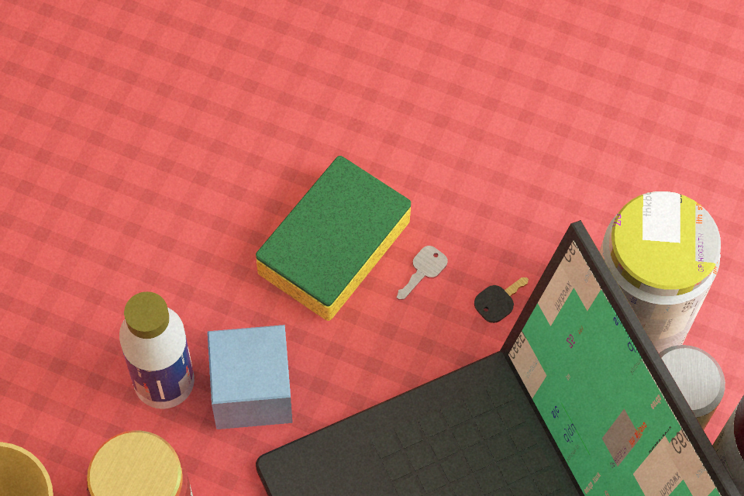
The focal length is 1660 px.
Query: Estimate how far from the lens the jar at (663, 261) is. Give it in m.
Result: 1.14 m or so.
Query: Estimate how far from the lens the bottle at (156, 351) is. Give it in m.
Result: 1.16 m or so.
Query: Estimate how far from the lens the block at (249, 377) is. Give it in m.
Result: 1.20 m or so.
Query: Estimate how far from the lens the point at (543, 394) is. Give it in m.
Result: 1.22 m or so.
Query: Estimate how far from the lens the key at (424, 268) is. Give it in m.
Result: 1.30 m or so.
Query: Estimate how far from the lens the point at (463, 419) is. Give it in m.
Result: 1.24 m or so.
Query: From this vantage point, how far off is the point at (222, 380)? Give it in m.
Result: Maybe 1.20 m.
